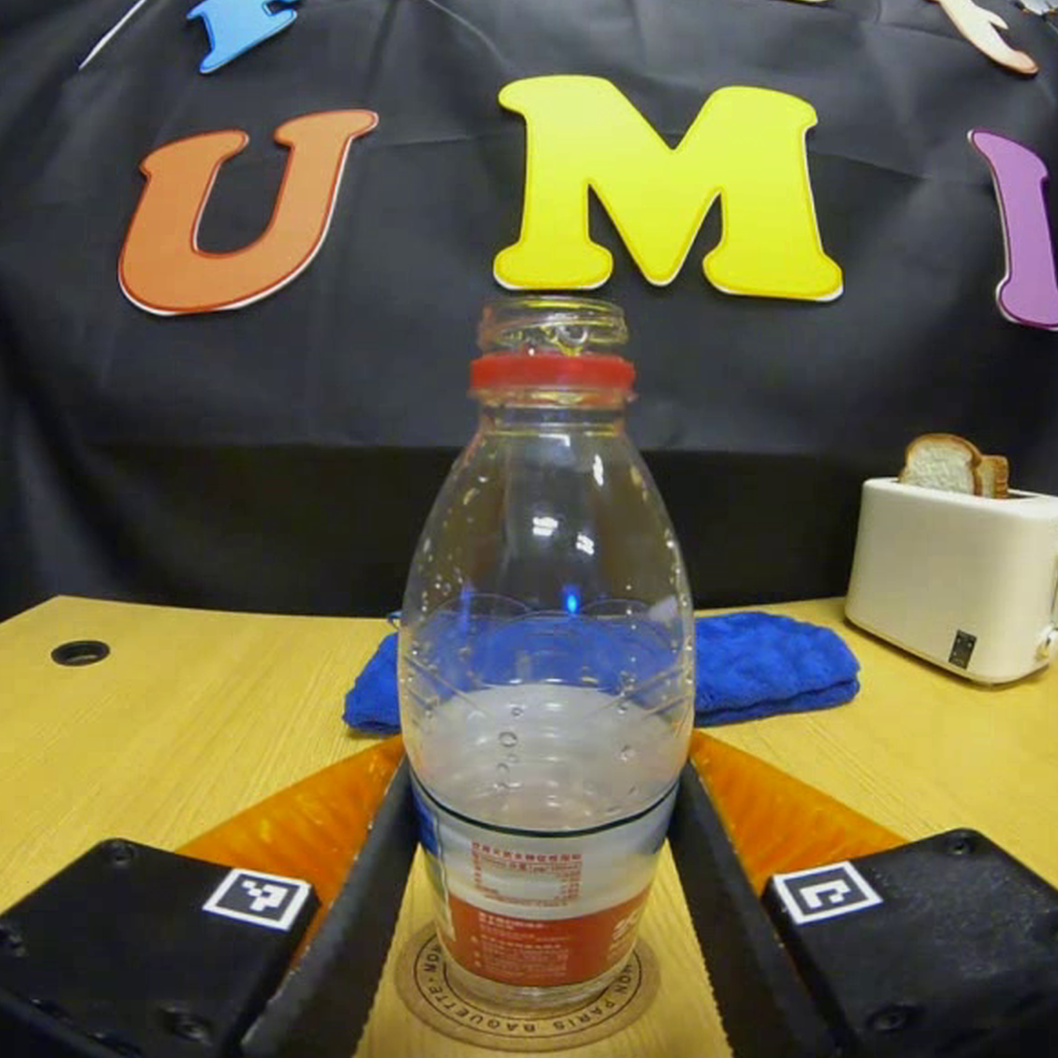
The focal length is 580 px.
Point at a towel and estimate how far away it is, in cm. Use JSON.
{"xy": [776, 660], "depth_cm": 34.1}
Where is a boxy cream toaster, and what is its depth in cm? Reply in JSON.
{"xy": [962, 556], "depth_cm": 35.2}
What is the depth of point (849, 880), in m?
0.06
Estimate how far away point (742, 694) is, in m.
0.32
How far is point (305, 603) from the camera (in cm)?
51.7
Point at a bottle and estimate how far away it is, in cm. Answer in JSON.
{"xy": [549, 592], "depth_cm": 9.5}
